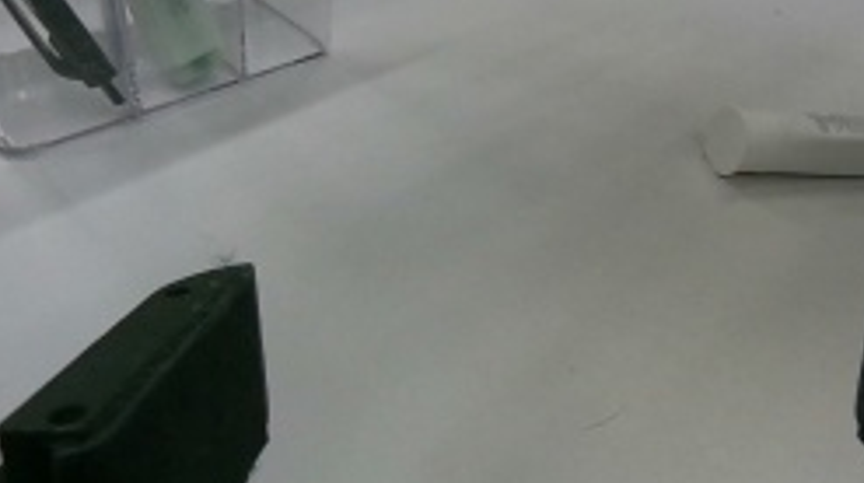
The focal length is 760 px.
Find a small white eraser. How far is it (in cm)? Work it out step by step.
Position in the image: (757, 141)
Edges: (813, 113), (813, 173)
Span in the image = 173 - 113 = 60 px
Real span ≈ 2.3 cm
Depth = focal length × real span / span in the image = 760 × 2.3 / 60 = 29.1 cm
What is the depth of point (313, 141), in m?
0.268
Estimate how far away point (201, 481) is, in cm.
7.9
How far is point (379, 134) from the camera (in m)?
0.277
